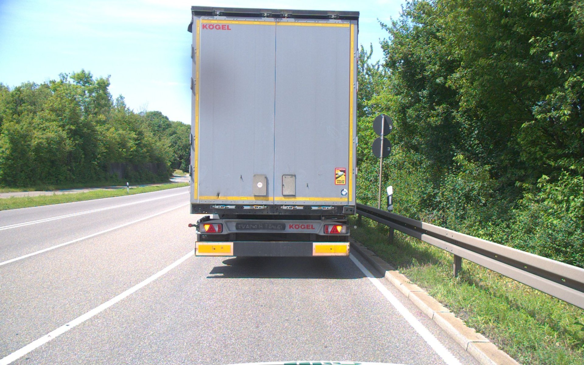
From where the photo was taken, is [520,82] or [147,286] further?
[520,82]

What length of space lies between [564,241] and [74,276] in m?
7.78

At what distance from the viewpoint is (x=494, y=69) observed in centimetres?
1109

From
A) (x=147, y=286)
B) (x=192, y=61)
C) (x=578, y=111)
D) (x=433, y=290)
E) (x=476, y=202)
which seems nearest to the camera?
(x=433, y=290)

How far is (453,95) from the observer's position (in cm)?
1400

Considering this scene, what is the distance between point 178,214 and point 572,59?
612 inches

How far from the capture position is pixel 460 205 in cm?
1359

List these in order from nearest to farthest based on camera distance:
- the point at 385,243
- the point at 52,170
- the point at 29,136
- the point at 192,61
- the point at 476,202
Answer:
the point at 192,61
the point at 385,243
the point at 476,202
the point at 29,136
the point at 52,170

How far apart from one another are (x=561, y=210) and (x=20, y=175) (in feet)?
142

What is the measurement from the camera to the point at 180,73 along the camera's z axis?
7245 millimetres

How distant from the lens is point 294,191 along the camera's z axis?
7.73 metres

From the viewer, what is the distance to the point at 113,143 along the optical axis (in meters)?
67.8

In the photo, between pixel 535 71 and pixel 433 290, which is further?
pixel 535 71

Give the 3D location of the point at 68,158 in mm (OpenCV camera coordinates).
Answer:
(-24491, -2198, 52642)

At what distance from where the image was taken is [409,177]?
17784mm

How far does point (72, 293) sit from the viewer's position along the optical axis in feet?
21.1

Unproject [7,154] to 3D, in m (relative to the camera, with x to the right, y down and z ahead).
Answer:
(-23.19, -1.87, 39.41)

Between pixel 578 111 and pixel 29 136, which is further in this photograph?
pixel 29 136

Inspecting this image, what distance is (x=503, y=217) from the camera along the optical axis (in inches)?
444

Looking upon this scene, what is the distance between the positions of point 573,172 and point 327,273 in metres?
5.36

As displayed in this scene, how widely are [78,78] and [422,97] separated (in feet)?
197

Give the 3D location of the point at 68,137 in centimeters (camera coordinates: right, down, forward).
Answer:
(-2401, -427, 5163)

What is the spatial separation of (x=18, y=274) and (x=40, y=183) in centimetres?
4166
